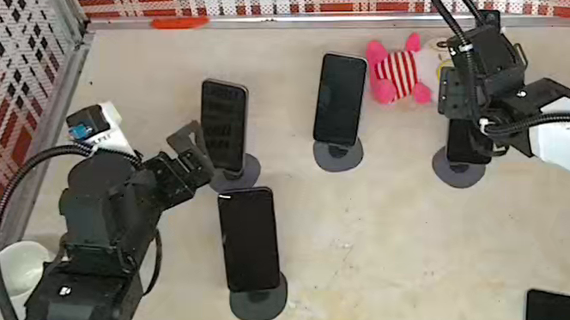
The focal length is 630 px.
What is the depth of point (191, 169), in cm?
70.4
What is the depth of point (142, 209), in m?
0.65
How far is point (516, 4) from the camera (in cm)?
127.7
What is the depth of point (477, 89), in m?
0.72
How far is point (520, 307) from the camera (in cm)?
88.1
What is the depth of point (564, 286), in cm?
89.8
